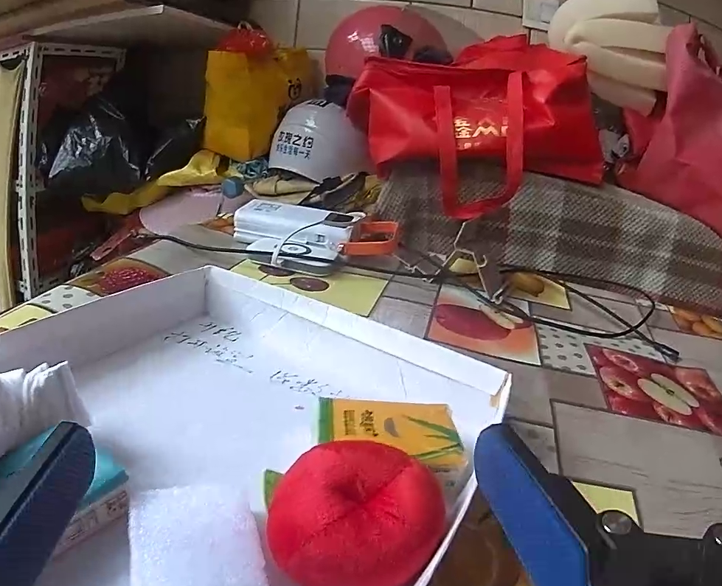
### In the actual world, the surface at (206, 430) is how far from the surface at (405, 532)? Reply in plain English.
13.3 cm

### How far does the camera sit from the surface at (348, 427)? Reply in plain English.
Roughly 21.2 cm from the viewpoint.

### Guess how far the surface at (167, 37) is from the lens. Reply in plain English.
It's roughly 85.0 cm from the lens.

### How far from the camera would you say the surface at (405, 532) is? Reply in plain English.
Maybe 14.2 cm.

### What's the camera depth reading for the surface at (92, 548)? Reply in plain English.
Close to 14.0 cm.

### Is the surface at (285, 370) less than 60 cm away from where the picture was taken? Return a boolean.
True

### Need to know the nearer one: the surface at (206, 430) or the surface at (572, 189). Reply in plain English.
Pretty sure it's the surface at (206, 430).

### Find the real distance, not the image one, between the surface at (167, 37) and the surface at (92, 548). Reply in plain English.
approx 104.1 cm

